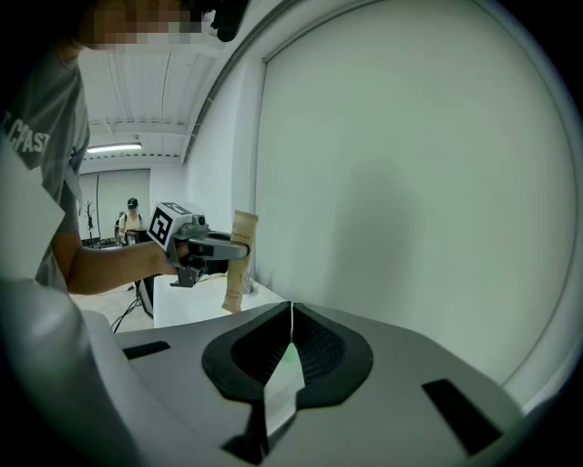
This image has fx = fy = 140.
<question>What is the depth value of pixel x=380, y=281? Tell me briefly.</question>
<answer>The distance between the lens and pixel x=380, y=281 is 42.4 centimeters.</answer>
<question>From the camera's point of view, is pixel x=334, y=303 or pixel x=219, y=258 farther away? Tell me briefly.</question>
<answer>Of pixel x=219, y=258 and pixel x=334, y=303, the more remote from the camera is pixel x=334, y=303.</answer>
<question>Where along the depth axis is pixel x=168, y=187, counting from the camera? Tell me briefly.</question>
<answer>The depth of pixel x=168, y=187 is 280.2 centimeters.</answer>
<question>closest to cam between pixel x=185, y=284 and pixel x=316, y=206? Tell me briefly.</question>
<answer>Looking at pixel x=185, y=284 and pixel x=316, y=206, what sits nearer the lens is pixel x=185, y=284.</answer>
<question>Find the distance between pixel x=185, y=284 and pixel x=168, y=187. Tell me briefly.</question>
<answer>The Euclidean distance from pixel x=185, y=284 to pixel x=168, y=187 measures 419.1 centimeters.</answer>
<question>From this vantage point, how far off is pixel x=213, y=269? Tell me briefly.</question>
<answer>Pixel x=213, y=269 is at a depth of 25.9 centimeters.</answer>
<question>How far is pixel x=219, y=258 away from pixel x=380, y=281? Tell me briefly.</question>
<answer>The estimated distance from pixel x=380, y=281 to pixel x=219, y=258 is 49.7 centimeters.</answer>
